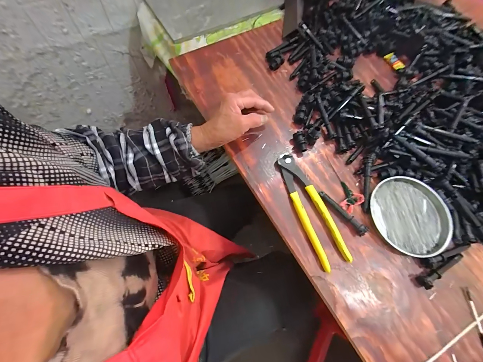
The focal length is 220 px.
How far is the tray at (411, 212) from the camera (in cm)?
38.2
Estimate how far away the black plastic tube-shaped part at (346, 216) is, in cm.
37.5
